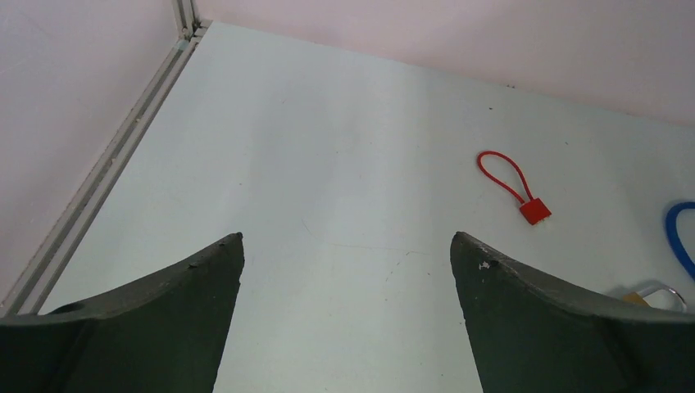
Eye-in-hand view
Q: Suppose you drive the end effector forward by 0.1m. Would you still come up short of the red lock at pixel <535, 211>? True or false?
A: True
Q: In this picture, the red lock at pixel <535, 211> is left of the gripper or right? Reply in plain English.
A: Pretty sure it's right.
